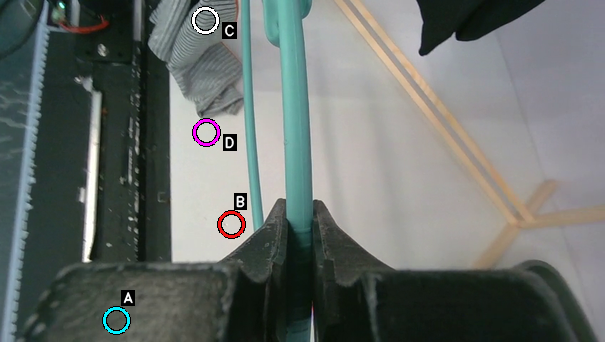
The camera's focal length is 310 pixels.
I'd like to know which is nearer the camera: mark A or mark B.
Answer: mark A
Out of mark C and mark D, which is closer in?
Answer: mark C
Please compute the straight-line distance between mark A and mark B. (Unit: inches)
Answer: 16.1 inches
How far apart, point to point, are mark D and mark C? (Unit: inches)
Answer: 6.5 inches
